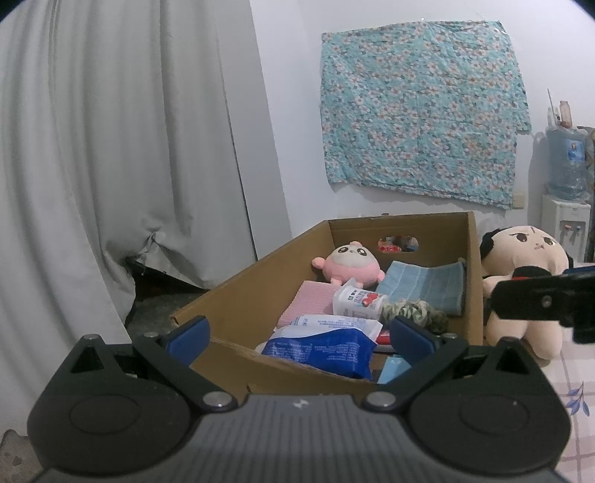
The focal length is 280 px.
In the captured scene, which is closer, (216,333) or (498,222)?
(216,333)

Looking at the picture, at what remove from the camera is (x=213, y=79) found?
1.321m

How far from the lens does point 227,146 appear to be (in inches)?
58.17

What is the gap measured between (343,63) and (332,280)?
1705 mm

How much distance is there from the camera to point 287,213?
1481mm

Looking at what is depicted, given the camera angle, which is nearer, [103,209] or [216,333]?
[216,333]

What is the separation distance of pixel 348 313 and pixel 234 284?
6.01 inches

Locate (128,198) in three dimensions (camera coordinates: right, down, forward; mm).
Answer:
(-921, -279, 1256)

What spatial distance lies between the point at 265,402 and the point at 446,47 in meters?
1.927

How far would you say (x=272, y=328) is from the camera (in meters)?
0.383

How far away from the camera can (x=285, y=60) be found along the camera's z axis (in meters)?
1.368

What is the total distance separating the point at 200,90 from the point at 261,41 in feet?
1.439

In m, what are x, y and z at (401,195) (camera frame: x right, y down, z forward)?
(0.668, -0.363, 1.712)

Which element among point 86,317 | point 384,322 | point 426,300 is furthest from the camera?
point 86,317

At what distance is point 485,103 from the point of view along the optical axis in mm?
1197

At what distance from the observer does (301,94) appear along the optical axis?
1524mm

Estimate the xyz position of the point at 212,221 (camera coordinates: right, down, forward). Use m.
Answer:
(-0.494, -0.160, 1.505)

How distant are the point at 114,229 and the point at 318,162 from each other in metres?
1.309

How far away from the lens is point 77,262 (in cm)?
87.1

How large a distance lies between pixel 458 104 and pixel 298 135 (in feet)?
3.335

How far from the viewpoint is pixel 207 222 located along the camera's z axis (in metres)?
1.489

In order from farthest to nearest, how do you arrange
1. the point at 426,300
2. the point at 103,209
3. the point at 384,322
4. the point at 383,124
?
the point at 383,124
the point at 103,209
the point at 426,300
the point at 384,322

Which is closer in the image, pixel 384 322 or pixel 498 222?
pixel 384 322
